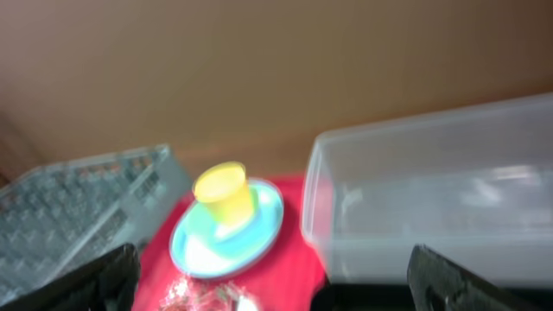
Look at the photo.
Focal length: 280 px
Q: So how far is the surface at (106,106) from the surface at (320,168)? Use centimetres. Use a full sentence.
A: The surface at (106,106) and the surface at (320,168) are 64.9 cm apart.
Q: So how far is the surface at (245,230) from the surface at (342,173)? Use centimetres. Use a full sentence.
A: The surface at (245,230) and the surface at (342,173) are 16.1 cm apart.
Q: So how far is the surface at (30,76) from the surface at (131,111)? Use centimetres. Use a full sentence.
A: The surface at (30,76) and the surface at (131,111) are 28.5 cm apart.
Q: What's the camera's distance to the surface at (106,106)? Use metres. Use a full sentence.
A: The camera is separated from the surface at (106,106) by 0.736 m.
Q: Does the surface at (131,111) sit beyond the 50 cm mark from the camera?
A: yes
